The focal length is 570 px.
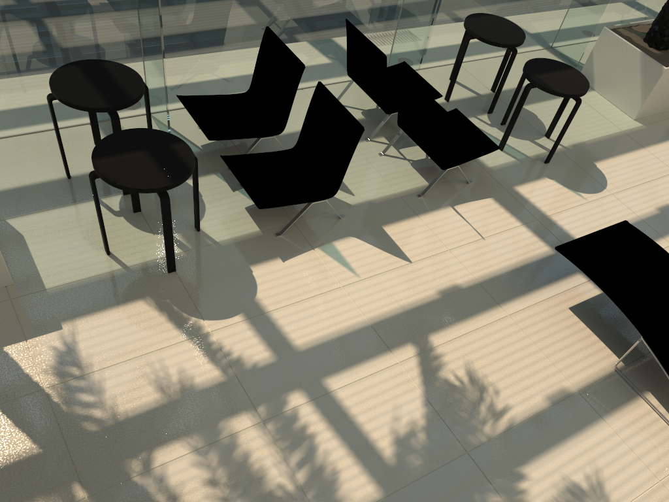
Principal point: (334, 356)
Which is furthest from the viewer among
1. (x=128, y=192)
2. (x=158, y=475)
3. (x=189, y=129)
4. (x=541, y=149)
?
(x=541, y=149)

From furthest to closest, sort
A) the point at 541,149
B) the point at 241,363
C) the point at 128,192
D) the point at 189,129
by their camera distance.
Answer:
the point at 541,149
the point at 189,129
the point at 128,192
the point at 241,363

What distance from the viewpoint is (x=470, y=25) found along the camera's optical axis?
606 centimetres

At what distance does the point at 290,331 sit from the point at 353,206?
1613 millimetres

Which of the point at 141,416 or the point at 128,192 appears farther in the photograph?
the point at 128,192

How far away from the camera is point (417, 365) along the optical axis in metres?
4.24

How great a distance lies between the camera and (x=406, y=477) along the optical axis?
3.69 metres

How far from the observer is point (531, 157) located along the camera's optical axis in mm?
6175

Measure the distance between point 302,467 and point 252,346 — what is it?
3.26ft

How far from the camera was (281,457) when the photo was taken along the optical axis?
3628 millimetres

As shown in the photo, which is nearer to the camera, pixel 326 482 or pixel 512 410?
pixel 326 482

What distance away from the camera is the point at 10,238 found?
4316 mm

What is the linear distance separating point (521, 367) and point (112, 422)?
117 inches

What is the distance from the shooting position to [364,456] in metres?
3.73

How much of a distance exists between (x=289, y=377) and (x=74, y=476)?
4.86 ft

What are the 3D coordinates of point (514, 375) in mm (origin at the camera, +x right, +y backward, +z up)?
(1371, -4337, -141)

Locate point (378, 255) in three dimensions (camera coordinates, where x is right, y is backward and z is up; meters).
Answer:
(0.38, -4.87, 0.87)

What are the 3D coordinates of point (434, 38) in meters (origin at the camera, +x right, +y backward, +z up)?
(1.17, -6.67, 3.72)

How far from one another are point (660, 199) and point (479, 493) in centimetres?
434

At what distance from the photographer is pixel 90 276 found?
4234 mm

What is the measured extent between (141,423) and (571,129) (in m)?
5.90

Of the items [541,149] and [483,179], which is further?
[541,149]

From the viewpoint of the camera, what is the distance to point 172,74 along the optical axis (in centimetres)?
533
